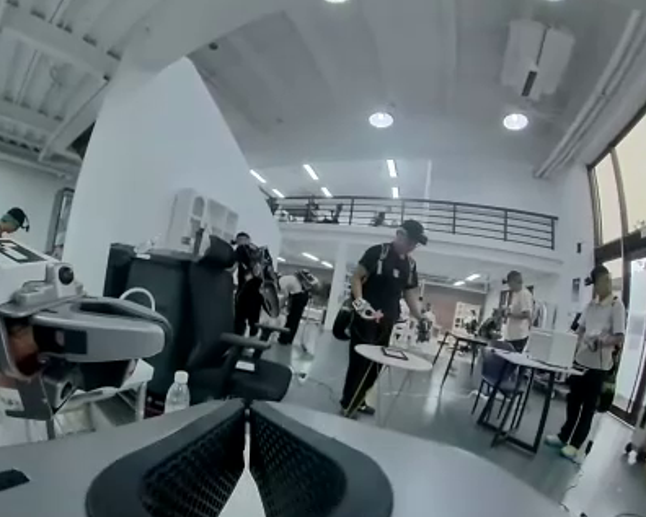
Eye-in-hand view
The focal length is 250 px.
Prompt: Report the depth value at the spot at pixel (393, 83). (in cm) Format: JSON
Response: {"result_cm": 491.5}

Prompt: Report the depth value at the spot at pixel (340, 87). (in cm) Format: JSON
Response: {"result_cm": 514.4}

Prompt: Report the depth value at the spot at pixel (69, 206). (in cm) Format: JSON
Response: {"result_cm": 186.8}

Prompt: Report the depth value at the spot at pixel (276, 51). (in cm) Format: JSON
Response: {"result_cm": 417.6}

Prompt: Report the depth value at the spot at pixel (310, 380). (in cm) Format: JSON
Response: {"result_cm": 256.3}

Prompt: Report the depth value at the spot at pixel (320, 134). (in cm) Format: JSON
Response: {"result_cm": 683.7}

